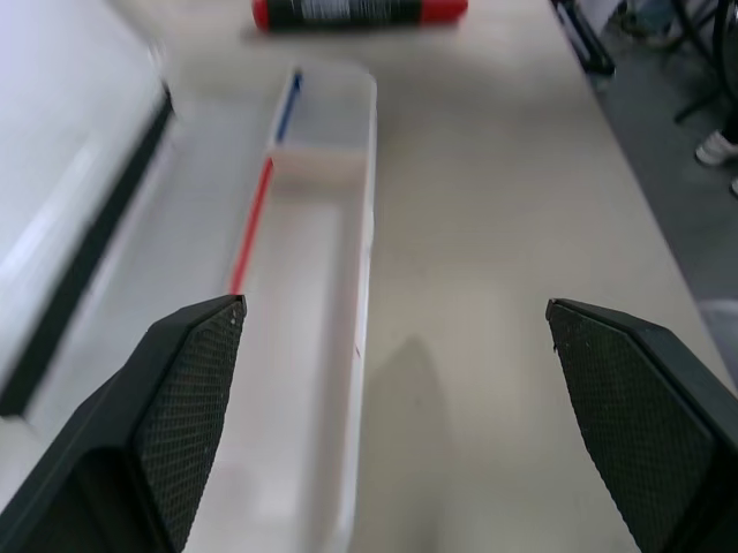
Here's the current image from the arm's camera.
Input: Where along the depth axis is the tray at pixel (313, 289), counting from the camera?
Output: 15.5 cm
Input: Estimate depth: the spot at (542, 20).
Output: 28.8 cm
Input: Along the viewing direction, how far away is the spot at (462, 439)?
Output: 12.8 cm
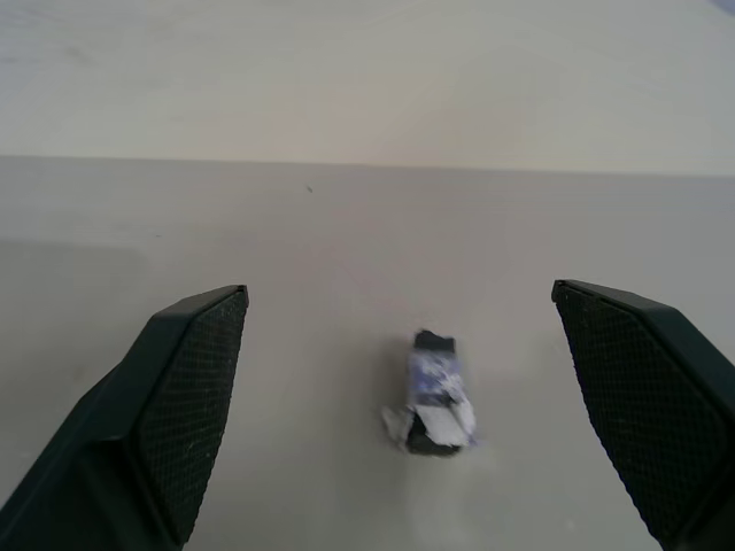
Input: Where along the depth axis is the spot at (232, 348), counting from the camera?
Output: 9.2 cm
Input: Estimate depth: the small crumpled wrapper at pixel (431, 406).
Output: 15.8 cm
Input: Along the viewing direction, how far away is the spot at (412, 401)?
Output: 15.9 cm
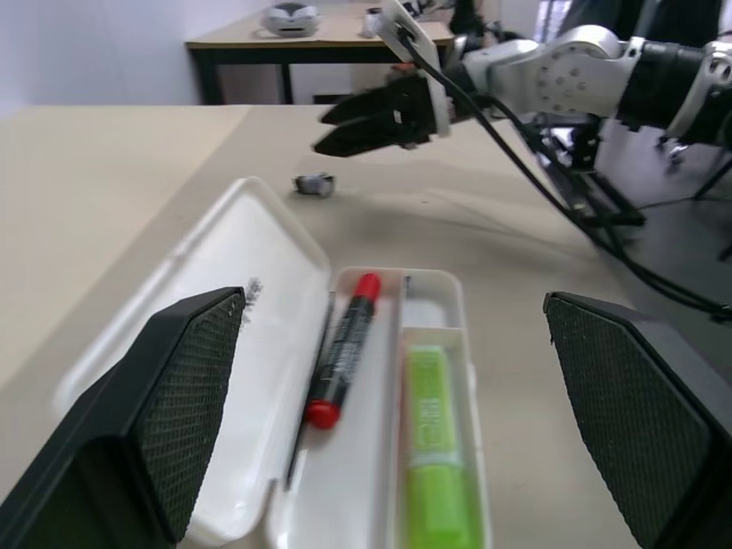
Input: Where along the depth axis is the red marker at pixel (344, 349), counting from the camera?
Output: 24.9 cm
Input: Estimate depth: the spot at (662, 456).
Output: 6.3 cm
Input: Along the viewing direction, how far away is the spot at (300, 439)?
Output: 21.6 cm
